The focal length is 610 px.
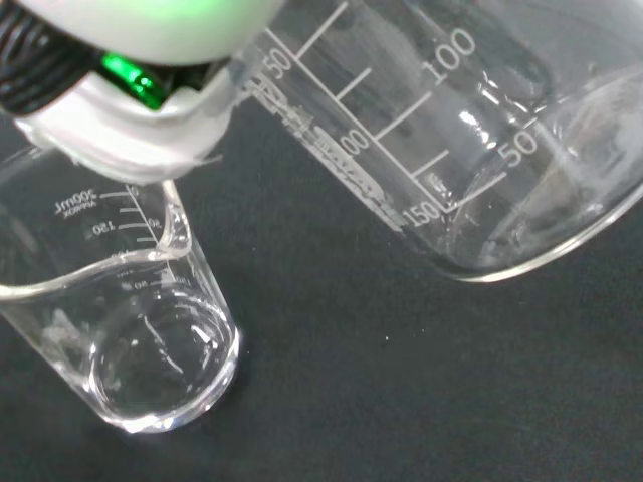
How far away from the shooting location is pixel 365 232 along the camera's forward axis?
0.972 feet

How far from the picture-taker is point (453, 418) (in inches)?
9.04

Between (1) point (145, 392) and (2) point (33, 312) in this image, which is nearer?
(2) point (33, 312)

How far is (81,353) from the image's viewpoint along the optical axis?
0.694 feet

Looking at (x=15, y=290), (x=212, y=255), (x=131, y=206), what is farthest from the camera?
(x=212, y=255)

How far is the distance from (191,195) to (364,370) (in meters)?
0.14

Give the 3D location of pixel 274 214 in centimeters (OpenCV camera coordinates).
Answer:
(-2.5, -1.4, 31.1)

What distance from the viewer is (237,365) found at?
25.5 centimetres

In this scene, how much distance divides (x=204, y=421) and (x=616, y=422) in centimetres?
15.2

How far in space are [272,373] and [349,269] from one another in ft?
0.20

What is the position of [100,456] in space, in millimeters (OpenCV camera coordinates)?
(-85, 82, 236)

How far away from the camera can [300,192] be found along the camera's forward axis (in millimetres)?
320

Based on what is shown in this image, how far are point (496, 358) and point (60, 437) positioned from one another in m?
0.17

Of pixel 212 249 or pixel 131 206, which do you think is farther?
pixel 212 249

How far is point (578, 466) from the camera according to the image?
0.21 meters

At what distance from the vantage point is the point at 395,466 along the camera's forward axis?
0.22 meters

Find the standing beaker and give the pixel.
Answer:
[122,331]

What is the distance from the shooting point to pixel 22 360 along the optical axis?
0.882ft

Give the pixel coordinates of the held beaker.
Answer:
(452, 131)
